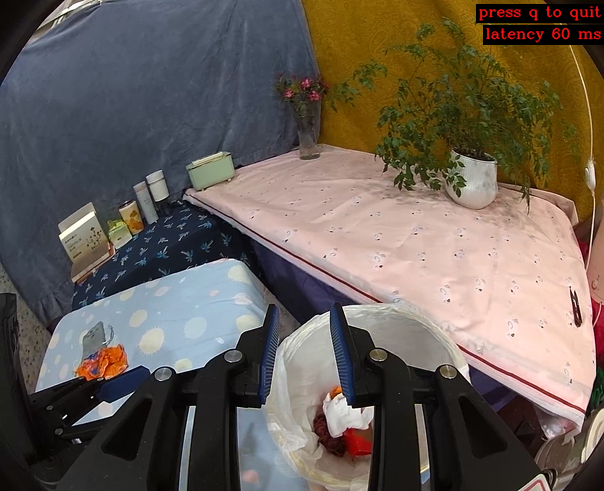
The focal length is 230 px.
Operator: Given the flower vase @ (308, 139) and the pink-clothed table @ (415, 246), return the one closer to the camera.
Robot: the pink-clothed table
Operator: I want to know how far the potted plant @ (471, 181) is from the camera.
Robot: 43.0 centimeters
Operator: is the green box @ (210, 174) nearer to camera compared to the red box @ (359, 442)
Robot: no
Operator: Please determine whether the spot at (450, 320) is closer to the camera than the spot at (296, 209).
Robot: yes
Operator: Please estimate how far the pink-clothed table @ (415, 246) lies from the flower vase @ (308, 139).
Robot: 79.7 centimeters
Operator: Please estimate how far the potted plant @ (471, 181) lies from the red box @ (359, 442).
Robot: 58.2 centimeters
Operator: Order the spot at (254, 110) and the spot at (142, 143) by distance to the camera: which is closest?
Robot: the spot at (142, 143)
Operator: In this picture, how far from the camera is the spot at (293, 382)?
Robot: 28.3 centimeters
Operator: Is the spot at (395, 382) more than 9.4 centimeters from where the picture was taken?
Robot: no
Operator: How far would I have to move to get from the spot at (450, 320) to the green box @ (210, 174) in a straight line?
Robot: 89.0 centimeters
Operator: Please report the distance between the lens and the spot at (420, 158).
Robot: 50.4 centimeters
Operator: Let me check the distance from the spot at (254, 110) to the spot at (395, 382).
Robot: 115.1 centimeters
